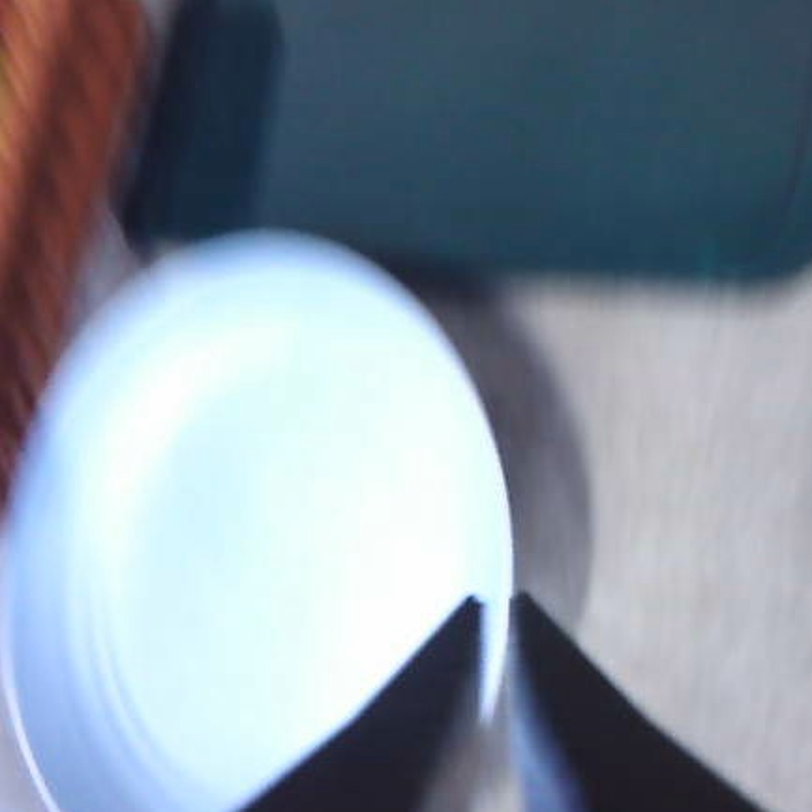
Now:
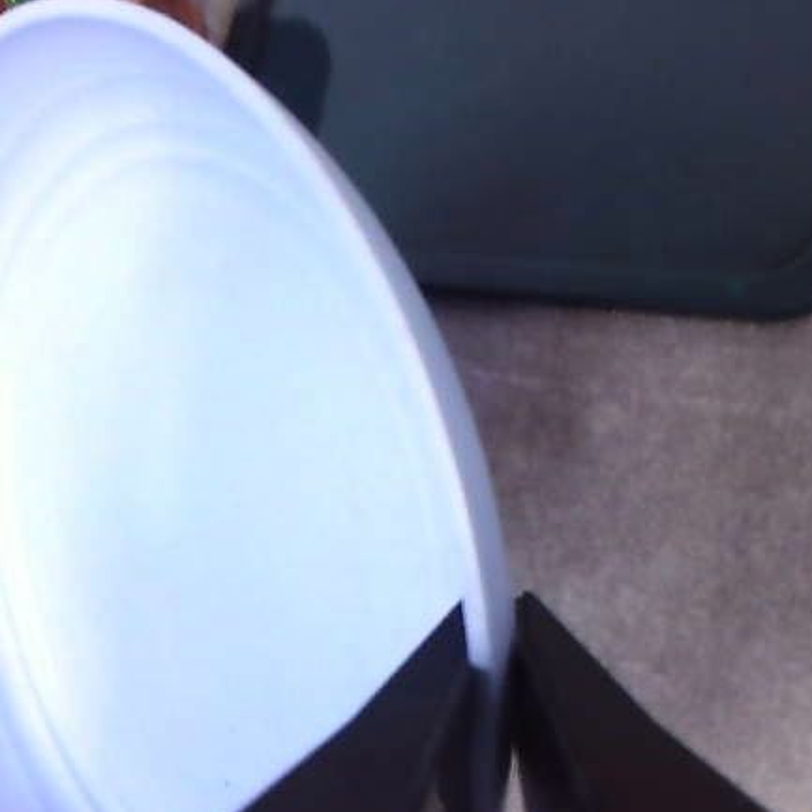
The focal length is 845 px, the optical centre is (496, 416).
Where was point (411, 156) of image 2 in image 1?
[364, 118]
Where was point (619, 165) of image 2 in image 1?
[586, 122]
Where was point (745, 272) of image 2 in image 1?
[725, 240]
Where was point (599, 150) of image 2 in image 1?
[563, 106]
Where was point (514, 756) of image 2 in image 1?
on the gripper
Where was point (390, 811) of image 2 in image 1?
on the gripper
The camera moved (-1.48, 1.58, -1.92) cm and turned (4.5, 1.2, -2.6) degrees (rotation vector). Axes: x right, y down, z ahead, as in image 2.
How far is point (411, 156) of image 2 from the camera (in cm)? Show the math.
In image 1: (364, 118)
Lens distortion: small
With the camera's turn undone = (364, 118) rotated by (-4.5, -1.2, 2.6) degrees = (361, 184)
Parallax in x = 361 - 411 = -50 px
Pixels from centre = 361 - 496 = -135 px
Depth = (focal length · move right - pixels from centre · move ahead) / parallax = (845 · (-1.48) - (-135) · (-1.92)) / (-50) = (-1250.6 - 259.2) / (-50) = -1509.8 / (-50) = 30.2 cm
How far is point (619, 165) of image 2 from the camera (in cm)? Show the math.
In image 1: (586, 122)
Lens distortion: small
With the camera's turn undone = (586, 122) rotated by (-4.5, -1.2, 2.6) degrees = (578, 199)
Parallax in x = 578 - 619 = -41 px
Pixels from centre = 578 - 496 = 82 px
Depth = (focal length · move right - pixels from centre · move ahead) / parallax = (845 · (-1.48) - 82 · (-1.92)) / (-41) = (-1250.6 - (-157.44)) / (-41) = -1093.16 / (-41) = 26.7 cm
